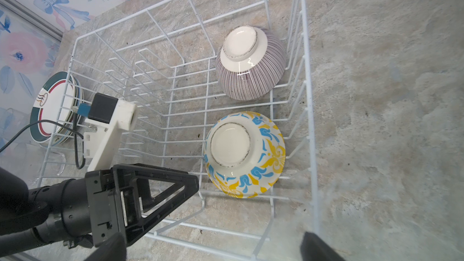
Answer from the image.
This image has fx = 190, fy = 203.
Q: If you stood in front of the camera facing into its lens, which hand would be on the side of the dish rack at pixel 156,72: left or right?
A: right
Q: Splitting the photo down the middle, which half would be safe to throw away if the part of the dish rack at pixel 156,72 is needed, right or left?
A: right
